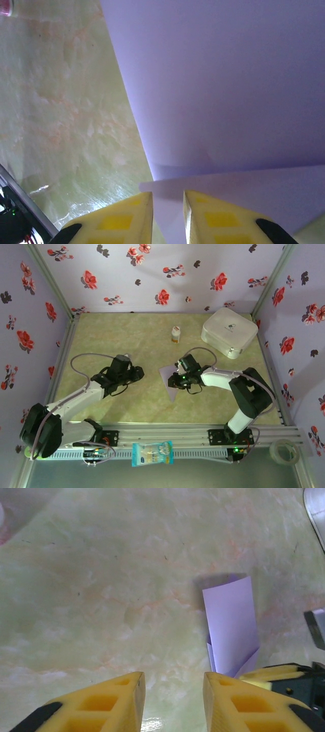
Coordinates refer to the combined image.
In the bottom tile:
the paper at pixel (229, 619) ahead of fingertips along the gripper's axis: 0.140 meters
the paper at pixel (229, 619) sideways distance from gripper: right: 0.065 meters
